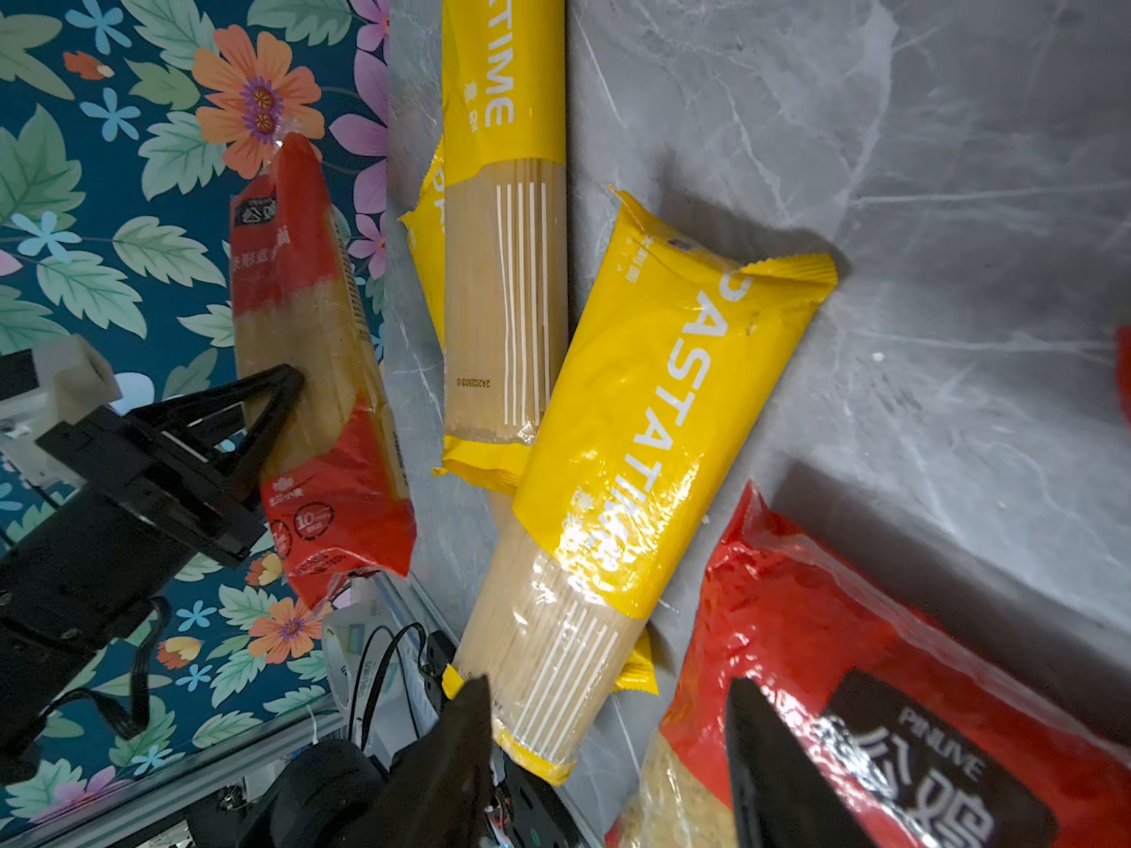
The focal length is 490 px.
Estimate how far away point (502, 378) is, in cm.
24.7
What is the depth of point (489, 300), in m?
0.246
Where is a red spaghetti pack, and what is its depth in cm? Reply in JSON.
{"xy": [335, 496], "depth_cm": 27.0}
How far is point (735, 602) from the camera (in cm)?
16.2
